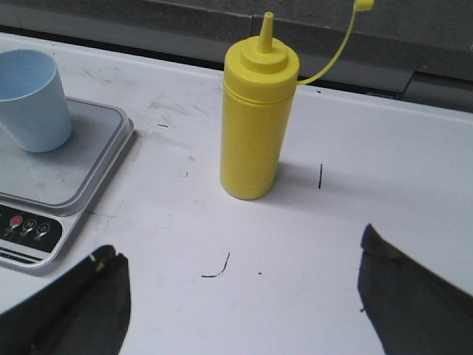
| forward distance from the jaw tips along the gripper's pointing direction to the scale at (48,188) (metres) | 0.23 |
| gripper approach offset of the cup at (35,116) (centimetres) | 23 |
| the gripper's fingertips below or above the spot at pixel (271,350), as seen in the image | above |
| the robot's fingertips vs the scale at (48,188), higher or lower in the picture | lower |
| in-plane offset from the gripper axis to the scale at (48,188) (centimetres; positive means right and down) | [-19, 7] |
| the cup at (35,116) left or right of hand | left |
